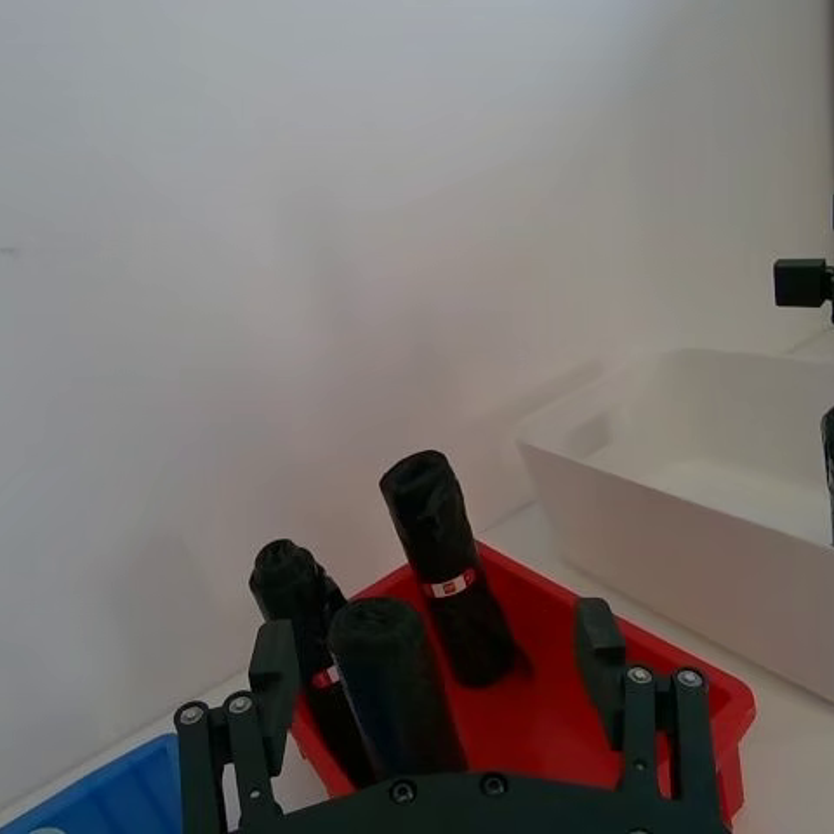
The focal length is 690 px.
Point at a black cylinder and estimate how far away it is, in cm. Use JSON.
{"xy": [381, 647], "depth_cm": 26.9}
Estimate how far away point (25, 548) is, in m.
0.455
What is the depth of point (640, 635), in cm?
36.6
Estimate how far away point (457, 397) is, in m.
0.598
